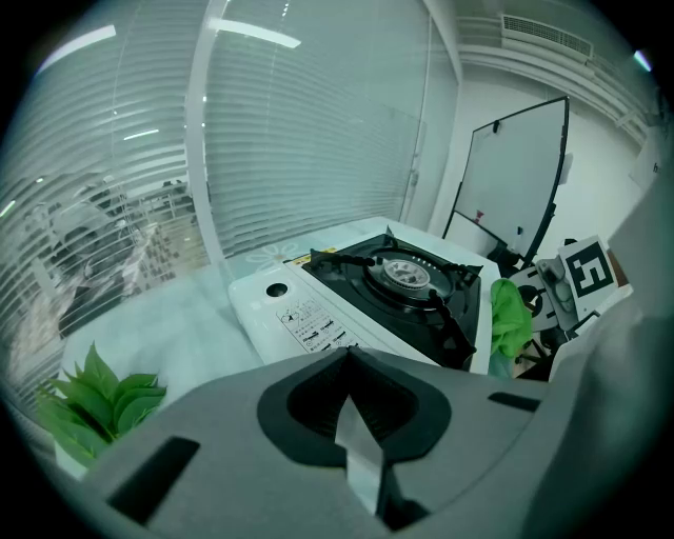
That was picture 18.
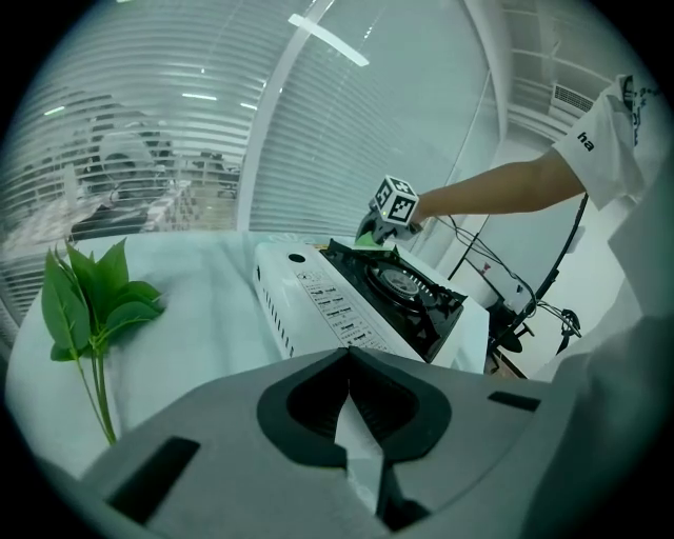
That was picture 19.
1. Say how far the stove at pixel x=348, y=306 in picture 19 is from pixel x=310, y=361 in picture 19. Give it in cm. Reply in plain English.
Going straight from the stove at pixel x=348, y=306 in picture 19 to pixel x=310, y=361 in picture 19 covers 8.2 cm.
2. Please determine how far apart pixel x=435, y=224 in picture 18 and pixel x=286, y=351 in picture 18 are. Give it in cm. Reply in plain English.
Straight-line distance, pixel x=435, y=224 in picture 18 to pixel x=286, y=351 in picture 18: 222.0 cm.
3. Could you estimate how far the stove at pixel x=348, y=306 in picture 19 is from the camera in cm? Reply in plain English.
The stove at pixel x=348, y=306 in picture 19 sits 15.9 cm from the camera.
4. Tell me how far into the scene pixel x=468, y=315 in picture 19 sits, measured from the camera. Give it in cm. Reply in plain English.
The depth of pixel x=468, y=315 in picture 19 is 41.2 cm.
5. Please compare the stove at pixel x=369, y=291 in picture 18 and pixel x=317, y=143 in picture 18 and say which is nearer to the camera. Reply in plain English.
Of the stove at pixel x=369, y=291 in picture 18 and pixel x=317, y=143 in picture 18, the one in front from the camera's view is the stove at pixel x=369, y=291 in picture 18.
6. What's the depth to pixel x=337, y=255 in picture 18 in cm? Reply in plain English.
The z-distance from the camera to pixel x=337, y=255 in picture 18 is 20.5 cm.
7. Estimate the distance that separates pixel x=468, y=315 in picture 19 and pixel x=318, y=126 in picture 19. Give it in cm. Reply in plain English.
In the real scene, pixel x=468, y=315 in picture 19 and pixel x=318, y=126 in picture 19 are separated by 71.1 cm, point to point.
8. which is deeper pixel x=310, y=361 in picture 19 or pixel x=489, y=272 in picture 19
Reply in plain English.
Between pixel x=310, y=361 in picture 19 and pixel x=489, y=272 in picture 19, the one lying at greater depth is pixel x=489, y=272 in picture 19.
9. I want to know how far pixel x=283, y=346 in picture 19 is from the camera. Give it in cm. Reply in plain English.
The range from the camera to pixel x=283, y=346 in picture 19 is 14.1 cm.
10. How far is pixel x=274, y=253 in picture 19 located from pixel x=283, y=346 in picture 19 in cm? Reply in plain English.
The distance of pixel x=274, y=253 in picture 19 from pixel x=283, y=346 in picture 19 is about 11.8 cm.
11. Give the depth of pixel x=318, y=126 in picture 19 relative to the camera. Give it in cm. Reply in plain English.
The distance between the lens and pixel x=318, y=126 in picture 19 is 35.1 cm.
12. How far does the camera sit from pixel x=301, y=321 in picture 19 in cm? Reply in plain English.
From the lens, pixel x=301, y=321 in picture 19 is about 13.1 cm away.
